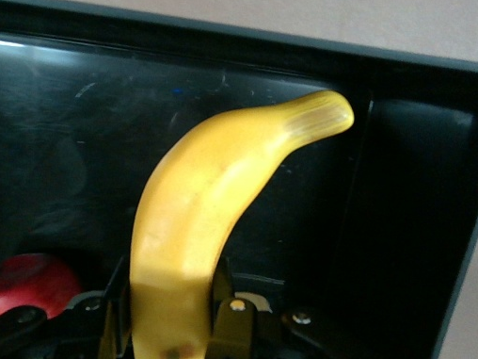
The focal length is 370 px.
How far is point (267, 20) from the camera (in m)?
0.231
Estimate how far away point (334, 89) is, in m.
0.240
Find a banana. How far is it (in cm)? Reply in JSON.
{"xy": [211, 175], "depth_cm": 13.1}
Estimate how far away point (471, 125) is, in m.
0.173
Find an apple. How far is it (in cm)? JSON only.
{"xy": [31, 279], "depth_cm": 21.5}
